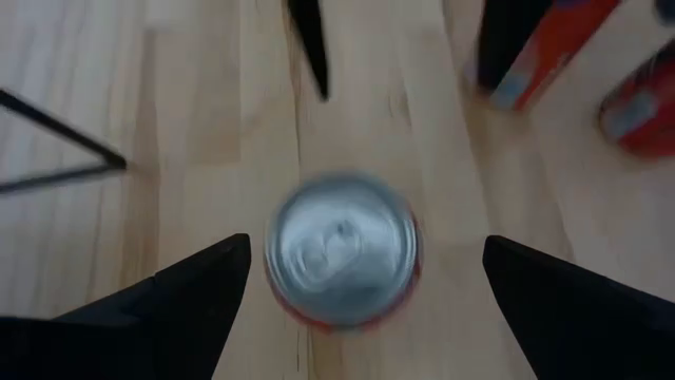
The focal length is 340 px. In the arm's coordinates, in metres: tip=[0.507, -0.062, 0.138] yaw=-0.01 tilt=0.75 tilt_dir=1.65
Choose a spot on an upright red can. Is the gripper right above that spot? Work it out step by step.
Upright red can: pixel (343, 251)
Going straight down, the gripper lands at: (371, 259)
Gap right in the image ≈ -0.010 m
Gap up in the image ≈ 0.003 m
Image right, in the arm's axes = (cos(yaw), sin(yaw)) = (cos(-0.01), sin(-0.01)) = (1.000, -0.010)
Image up, in the arm's axes = (-sin(yaw), cos(yaw)) = (0.010, 1.000)
Move = gap right · image right + gap up · image up = -0.010 · (1.000, -0.010) + 0.003 · (0.010, 1.000) = (-0.010, 0.003) m
Goal = tip + move = (0.507, -0.062) + (-0.010, 0.003) = (0.497, -0.059) m
Distance to move = √((-0.010)² + 0.003²) = 0.010 m
Lined up (within 0.02 m)? 0.010 < 0.02, so yes
